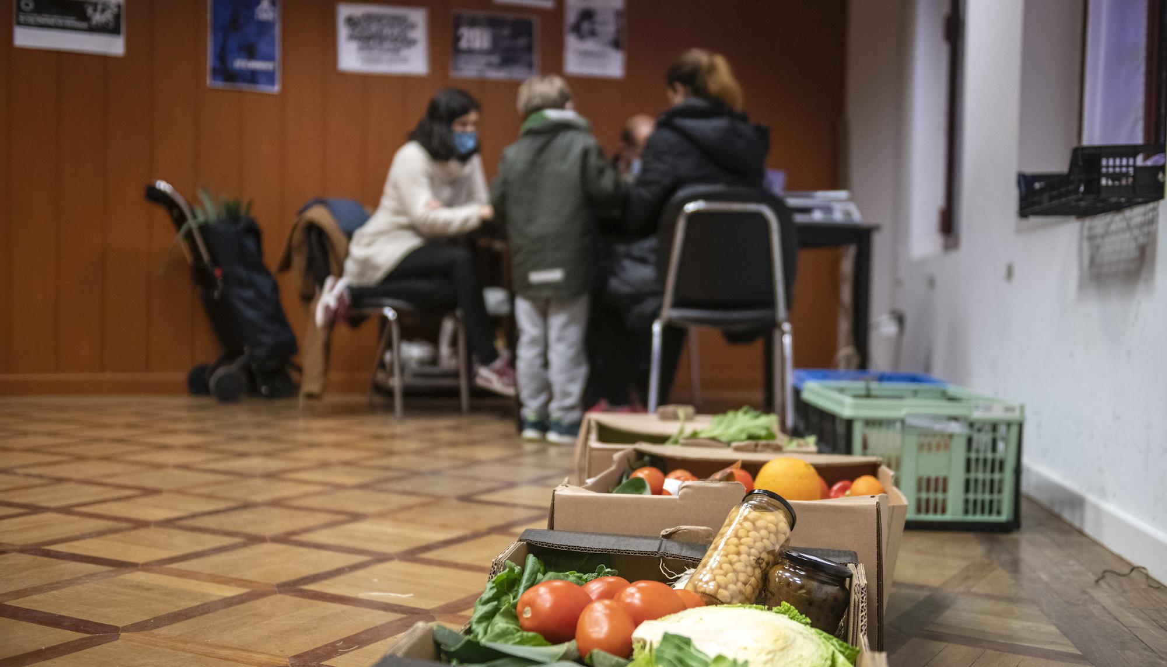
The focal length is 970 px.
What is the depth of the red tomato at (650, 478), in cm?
146.7
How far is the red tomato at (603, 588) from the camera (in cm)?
95.3
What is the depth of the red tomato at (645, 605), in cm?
89.3
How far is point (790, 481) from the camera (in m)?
1.370
